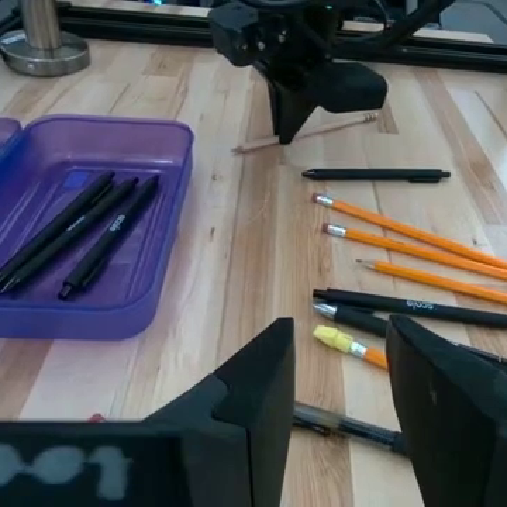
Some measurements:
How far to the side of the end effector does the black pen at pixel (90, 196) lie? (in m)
left: 0.179
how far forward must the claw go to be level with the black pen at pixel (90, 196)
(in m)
0.254
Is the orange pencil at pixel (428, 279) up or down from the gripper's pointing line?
down
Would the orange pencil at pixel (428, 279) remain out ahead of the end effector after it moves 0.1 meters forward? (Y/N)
Y
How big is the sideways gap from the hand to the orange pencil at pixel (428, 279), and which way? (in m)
right: 0.080
